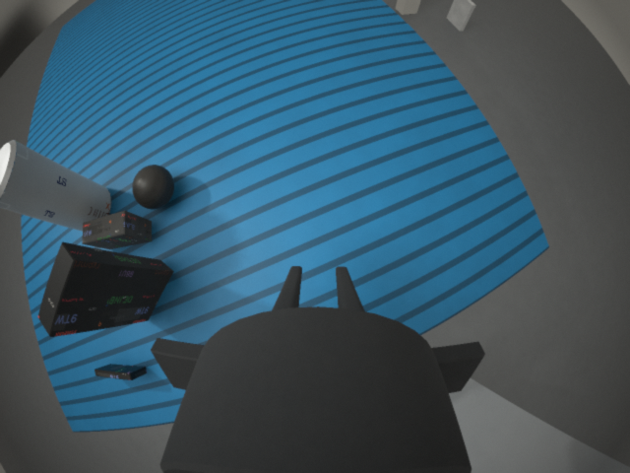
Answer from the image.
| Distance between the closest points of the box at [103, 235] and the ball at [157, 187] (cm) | 0.9 |
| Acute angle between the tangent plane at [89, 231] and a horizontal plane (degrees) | 0 |
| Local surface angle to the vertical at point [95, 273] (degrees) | 0 |
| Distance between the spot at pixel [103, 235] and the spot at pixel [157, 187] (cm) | 6.3 |
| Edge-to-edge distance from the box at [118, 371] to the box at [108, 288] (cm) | 4.7 |
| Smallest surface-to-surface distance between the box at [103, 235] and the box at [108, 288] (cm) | 2.0 |
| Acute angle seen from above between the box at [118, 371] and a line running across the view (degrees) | 9 |
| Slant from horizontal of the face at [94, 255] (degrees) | 90 |
